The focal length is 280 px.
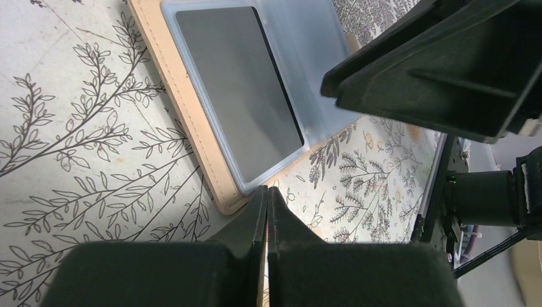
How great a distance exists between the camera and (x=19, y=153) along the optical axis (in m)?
0.088

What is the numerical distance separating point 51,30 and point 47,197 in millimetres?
60

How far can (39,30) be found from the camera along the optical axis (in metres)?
0.096

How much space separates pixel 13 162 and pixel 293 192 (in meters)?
0.129

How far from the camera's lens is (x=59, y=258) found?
0.092 metres

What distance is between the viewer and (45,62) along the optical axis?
0.096m

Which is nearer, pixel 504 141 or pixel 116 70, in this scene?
pixel 116 70

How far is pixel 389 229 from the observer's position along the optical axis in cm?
24.6

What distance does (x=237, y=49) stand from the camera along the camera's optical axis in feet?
0.475

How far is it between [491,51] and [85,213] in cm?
18.2

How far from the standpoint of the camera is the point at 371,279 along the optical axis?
0.100ft

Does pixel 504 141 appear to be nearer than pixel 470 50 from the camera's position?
No

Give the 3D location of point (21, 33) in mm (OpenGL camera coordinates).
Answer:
(-85, 42, -92)

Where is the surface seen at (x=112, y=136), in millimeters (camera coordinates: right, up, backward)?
(-63, 8, -107)

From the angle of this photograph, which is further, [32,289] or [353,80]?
[353,80]

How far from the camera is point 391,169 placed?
26.3 centimetres
